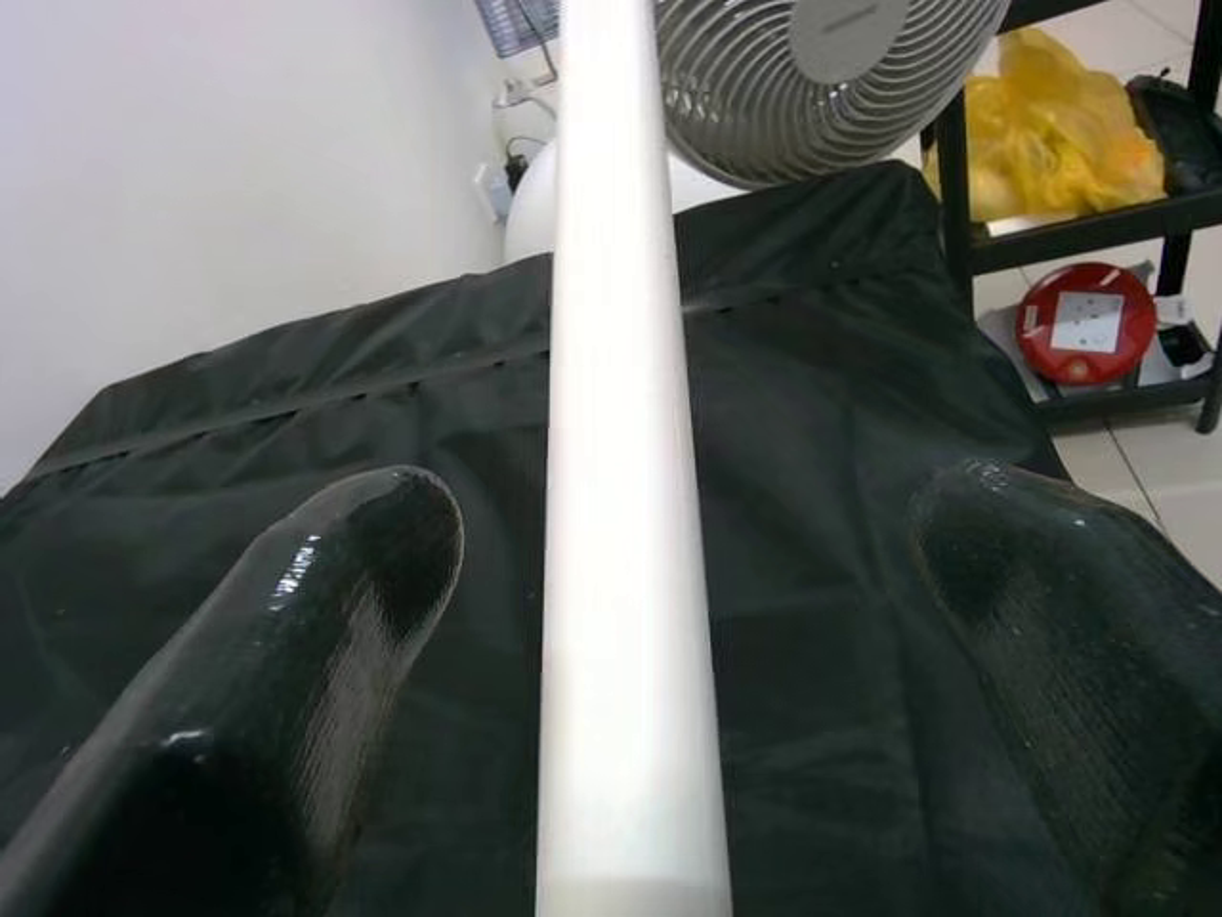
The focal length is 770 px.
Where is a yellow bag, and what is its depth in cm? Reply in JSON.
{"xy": [1058, 144], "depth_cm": 87.4}
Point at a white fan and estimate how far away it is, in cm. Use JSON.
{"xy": [783, 90], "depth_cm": 47.6}
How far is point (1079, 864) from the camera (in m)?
0.070
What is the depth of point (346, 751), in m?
0.068
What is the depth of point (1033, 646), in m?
0.078
